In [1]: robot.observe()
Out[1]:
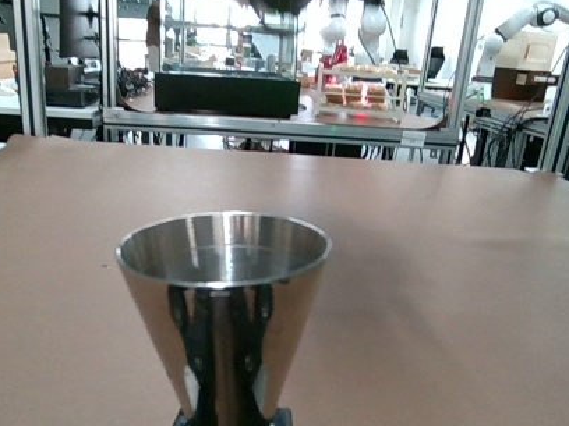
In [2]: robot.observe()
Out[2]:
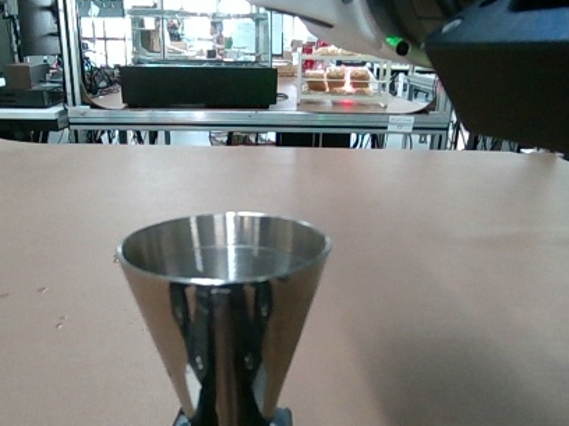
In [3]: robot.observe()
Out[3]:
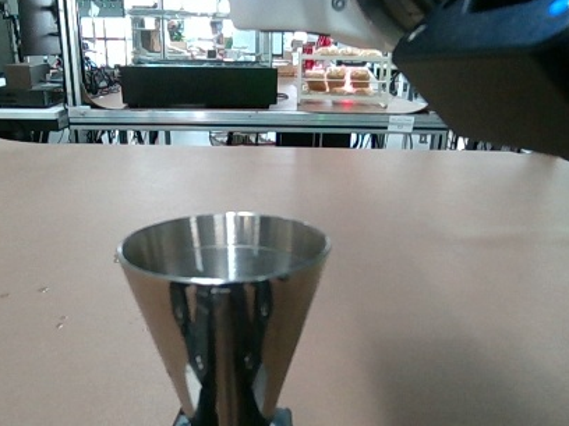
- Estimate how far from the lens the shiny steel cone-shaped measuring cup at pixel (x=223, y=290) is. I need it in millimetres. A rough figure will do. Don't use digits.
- one hundred two millimetres
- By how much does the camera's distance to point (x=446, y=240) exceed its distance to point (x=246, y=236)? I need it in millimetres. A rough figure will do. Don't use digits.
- four hundred eighty-three millimetres
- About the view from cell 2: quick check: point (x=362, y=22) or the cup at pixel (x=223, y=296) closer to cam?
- the cup at pixel (x=223, y=296)
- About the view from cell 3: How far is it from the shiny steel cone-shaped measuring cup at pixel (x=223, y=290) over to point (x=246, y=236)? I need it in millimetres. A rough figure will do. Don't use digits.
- thirty-nine millimetres
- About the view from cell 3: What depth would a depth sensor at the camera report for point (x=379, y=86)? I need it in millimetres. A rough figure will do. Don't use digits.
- two thousand six millimetres
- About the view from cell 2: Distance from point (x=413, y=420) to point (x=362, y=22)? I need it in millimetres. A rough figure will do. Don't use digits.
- two hundred twenty-four millimetres
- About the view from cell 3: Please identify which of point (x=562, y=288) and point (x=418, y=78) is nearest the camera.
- point (x=418, y=78)
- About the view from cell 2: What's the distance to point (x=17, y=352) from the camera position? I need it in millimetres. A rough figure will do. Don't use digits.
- three hundred sixty-six millimetres
